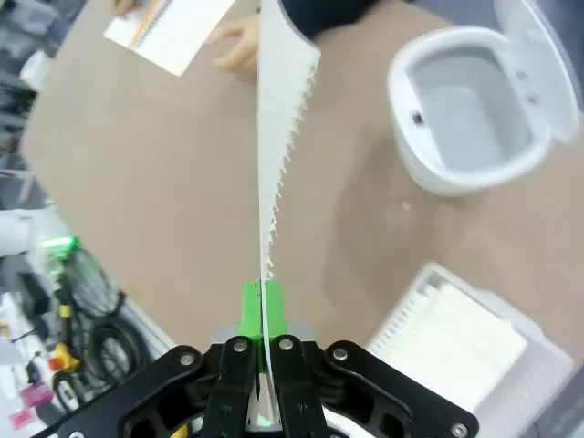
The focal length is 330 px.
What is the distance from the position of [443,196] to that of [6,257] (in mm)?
1237

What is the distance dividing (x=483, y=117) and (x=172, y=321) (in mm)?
508

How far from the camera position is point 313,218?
398mm

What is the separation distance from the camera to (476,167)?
1.093 ft

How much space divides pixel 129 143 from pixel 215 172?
0.188 meters

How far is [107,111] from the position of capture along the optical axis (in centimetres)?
51.7

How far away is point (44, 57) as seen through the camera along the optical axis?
134.1cm

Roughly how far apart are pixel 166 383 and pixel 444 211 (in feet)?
1.126

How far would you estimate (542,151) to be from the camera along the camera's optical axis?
7.88 inches

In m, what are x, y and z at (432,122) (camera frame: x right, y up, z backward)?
(0.161, 0.120, -0.348)

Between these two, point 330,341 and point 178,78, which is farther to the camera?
point 178,78

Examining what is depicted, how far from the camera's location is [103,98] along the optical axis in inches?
20.53

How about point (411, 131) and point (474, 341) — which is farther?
point (474, 341)

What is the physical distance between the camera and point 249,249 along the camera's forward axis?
42.6 centimetres

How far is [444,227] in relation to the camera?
350 mm

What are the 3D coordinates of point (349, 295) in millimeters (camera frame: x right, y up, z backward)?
(68, -82, -386)

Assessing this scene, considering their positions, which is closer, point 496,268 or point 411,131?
point 411,131

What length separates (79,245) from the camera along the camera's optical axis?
0.727 m

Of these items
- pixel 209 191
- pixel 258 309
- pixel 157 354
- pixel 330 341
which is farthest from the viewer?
pixel 157 354

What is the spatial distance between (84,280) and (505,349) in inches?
35.49

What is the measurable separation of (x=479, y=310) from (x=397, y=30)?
0.357 metres

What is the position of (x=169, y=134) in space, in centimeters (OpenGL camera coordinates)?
(-18.8, 14.0, -46.6)

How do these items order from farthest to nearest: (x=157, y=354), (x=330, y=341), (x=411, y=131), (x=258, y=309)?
(x=157, y=354) > (x=330, y=341) > (x=411, y=131) > (x=258, y=309)
